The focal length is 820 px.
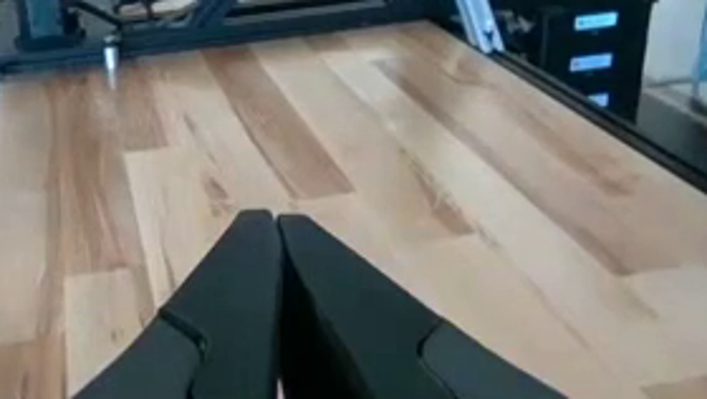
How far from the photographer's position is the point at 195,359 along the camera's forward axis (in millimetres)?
68

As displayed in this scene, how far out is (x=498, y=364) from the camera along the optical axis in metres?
0.071

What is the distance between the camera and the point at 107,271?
1.481ft

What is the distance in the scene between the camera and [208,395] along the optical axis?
62 millimetres

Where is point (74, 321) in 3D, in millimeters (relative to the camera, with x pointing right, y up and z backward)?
(-144, -64, -410)

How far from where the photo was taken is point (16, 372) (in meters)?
0.376

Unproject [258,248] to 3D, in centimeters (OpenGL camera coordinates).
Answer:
(-1.1, -0.6, -9.5)

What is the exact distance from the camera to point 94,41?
0.743 meters

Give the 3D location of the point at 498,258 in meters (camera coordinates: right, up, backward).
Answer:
(0.075, -0.031, -0.466)

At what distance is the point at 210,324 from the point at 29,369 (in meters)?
0.343

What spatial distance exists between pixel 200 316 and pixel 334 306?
0.014 m

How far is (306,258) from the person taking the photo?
3.64 inches

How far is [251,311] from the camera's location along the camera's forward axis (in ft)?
0.255

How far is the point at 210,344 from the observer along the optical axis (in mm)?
70
